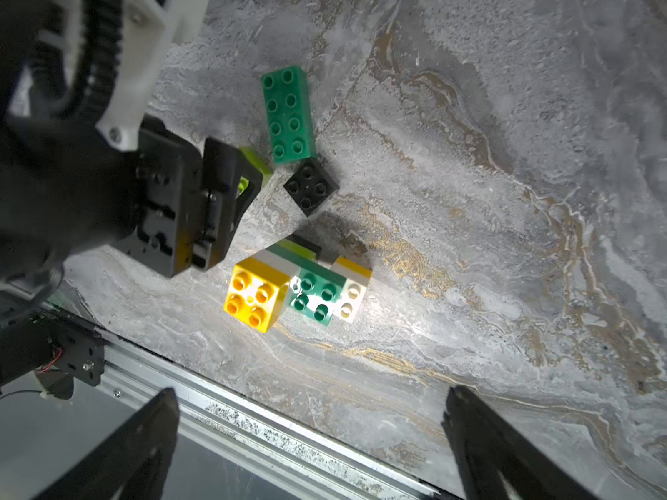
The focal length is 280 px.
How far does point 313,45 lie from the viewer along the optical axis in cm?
21.9

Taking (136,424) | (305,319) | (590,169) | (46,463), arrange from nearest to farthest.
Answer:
(136,424) < (590,169) < (305,319) < (46,463)

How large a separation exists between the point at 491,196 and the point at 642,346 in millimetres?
145

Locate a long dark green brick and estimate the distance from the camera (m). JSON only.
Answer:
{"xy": [288, 116], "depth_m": 0.217}

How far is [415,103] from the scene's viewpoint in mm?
213

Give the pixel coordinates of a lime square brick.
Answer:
(266, 173)

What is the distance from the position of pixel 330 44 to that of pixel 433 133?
104 mm

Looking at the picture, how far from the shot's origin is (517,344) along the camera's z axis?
23.4 centimetres

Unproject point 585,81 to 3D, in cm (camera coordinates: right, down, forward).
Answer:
(16.4, -10.3, 19.0)

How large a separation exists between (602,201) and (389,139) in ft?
0.49

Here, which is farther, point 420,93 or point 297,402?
point 297,402

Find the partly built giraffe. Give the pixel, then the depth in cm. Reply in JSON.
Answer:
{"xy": [297, 289], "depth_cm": 20.1}

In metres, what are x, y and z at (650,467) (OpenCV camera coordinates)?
(0.240, 0.154, 0.232)

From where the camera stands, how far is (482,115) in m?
0.21

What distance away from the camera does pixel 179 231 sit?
13.9cm

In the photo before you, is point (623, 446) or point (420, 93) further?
point (623, 446)

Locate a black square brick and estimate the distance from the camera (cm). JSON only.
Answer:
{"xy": [310, 186], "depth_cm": 22.4}

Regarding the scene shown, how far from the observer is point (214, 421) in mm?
329

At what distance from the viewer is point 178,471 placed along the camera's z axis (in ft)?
1.17

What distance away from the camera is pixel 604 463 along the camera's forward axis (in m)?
0.24

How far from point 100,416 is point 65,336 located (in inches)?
4.70
